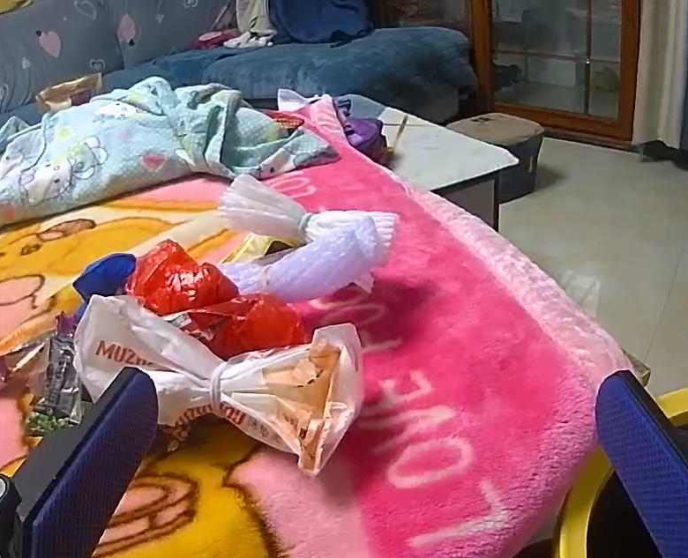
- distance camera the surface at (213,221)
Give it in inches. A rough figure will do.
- Approx. 22 inches
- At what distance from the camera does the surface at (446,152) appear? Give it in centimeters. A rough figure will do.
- Approx. 108 centimeters
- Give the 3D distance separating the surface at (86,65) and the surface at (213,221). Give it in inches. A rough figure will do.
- Approx. 97 inches
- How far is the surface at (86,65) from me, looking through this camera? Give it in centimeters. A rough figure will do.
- Approx. 244 centimeters
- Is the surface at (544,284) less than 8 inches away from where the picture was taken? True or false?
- False
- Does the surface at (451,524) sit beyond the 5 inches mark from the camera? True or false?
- True
